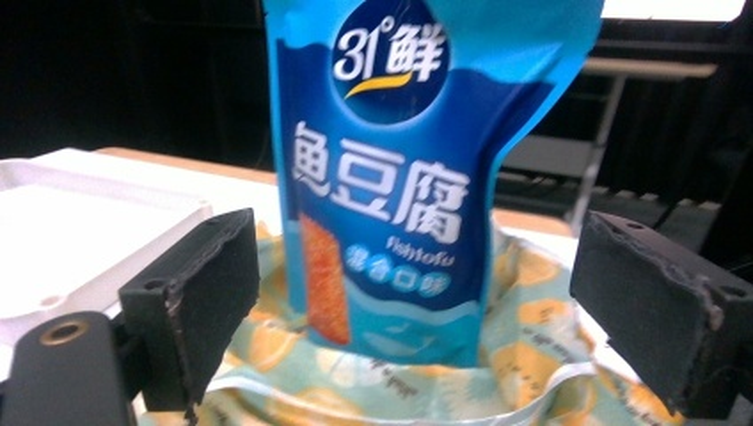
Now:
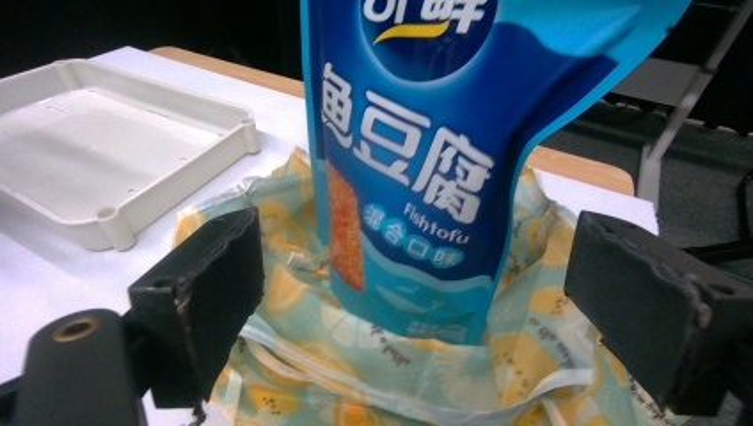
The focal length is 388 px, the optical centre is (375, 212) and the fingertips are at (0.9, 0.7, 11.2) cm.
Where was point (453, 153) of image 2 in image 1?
[430, 179]
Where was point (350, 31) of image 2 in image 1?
[323, 90]
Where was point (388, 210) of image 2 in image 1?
[371, 247]
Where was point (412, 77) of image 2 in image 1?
[384, 121]
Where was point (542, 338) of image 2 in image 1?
[538, 343]
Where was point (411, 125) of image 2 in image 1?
[386, 163]
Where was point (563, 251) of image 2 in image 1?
[536, 271]
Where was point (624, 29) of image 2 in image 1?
[554, 59]
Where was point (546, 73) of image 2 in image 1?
[499, 100]
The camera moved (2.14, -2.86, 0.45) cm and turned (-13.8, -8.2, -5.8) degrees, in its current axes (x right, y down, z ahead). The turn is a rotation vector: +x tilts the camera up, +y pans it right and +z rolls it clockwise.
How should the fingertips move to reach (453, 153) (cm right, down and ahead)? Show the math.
Match in image 1: (430, 179)
Lens distortion: small
With the camera's turn undone = (430, 179) rotated by (13.8, 8.2, 5.8) degrees = (501, 88)
Disparity in y = 88 − 153 = -65 px
Pixels from centre = 88 − 212 = -124 px
Depth = (focal length × move down − pixels from centre × move ahead) ÷ disparity = (388 × (-2.86) − (-124) × 0.45) ÷ (-65) = (-1109.68 − (-55.8)) ÷ (-65) = -1053.88 ÷ (-65) = 16.2 cm
Right of the camera = (x − centre x) × depth ÷ focal length = (453 − 375) × 16.2 ÷ 388 = 3.3 cm
Down from the camera = (y − centre y) × depth ÷ focal length = (153 − 212) × 16.2 ÷ 388 = -2.5 cm
Offset = (right, down, depth) − fingertips = (3.3, -2.5, 16.2) − (0.9, 0.7, 11.2) = (2.4, -3.2, 5.0) cm
Between the fingers? no
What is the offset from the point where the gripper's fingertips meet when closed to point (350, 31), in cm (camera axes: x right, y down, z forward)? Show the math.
Match in image 1: (323, 90)
Lens distortion: small
With the camera's turn undone = (323, 90) rotated by (13.8, 8.2, 5.8) degrees = (395, -25)
Disparity in y = -25 − 31 = -56 px
Pixels from centre = -25 − 212 = -237 px
Depth = (focal length × move down − pixels from centre × move ahead) ÷ disparity = (388 × (-2.86) − (-237) × 0.45) ÷ (-56) = (-1109.68 − (-106.65)) ÷ (-56) = -1003.03 ÷ (-56) = 17.9 cm
Right of the camera ≈ -1.2 cm
Down from the camera ≈ -8.5 cm
Offset = (right, down, depth) − fingertips = (-1.2, -8.5, 17.9) − (0.9, 0.7, 11.2) = (-2.1, -9.2, 6.7) cm
Between the fingers? no
